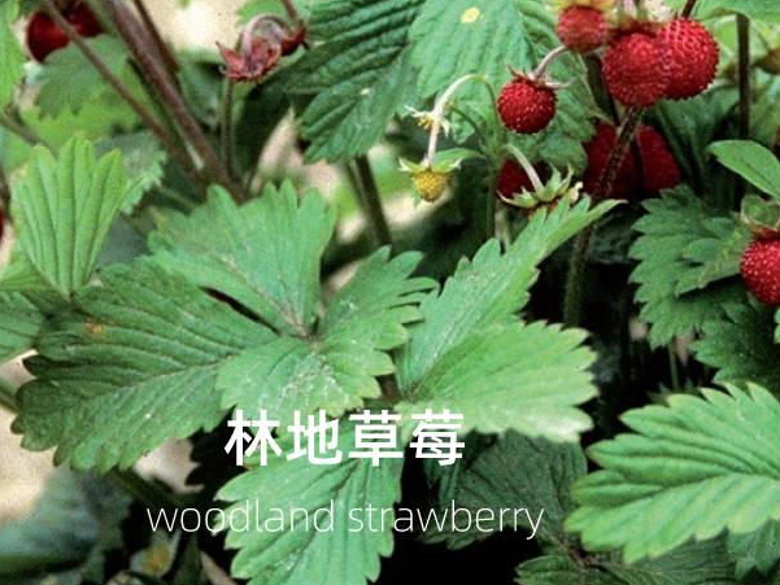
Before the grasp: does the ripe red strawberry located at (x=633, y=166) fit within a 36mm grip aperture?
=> yes
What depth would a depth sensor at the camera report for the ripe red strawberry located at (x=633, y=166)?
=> 477mm
